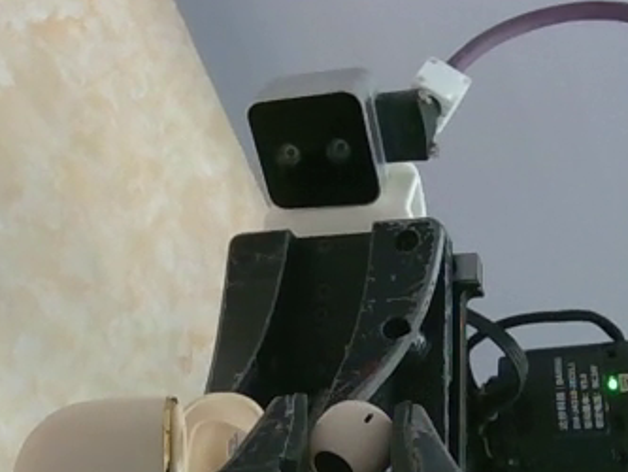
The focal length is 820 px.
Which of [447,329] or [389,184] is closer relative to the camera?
[447,329]

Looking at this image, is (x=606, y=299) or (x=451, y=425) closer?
(x=451, y=425)

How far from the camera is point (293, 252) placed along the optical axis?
266 mm

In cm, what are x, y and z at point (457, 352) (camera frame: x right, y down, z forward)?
(4.5, 3.7, 25.3)

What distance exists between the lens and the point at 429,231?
0.246 metres

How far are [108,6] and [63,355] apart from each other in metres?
0.244

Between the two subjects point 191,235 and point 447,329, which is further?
point 191,235

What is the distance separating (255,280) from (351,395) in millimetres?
67

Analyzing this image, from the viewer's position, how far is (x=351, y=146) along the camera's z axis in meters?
0.278

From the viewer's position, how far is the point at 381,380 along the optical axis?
0.208m

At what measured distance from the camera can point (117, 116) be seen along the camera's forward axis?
0.542 m

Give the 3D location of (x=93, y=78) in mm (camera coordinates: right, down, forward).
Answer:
(-137, -97, 527)

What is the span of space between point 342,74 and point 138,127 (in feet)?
0.994

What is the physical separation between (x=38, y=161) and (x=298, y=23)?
0.943 ft

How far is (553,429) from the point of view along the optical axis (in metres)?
0.291

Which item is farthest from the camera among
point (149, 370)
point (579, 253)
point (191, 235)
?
point (579, 253)

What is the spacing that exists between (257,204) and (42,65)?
0.234 metres

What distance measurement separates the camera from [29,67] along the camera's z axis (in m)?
0.478

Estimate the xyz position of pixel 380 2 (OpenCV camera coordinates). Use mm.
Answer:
(52, -180, 655)

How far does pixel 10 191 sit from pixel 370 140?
0.803 feet

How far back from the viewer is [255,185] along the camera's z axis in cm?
68.5

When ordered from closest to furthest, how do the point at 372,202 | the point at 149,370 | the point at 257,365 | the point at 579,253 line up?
the point at 257,365, the point at 372,202, the point at 149,370, the point at 579,253

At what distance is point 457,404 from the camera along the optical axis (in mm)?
245
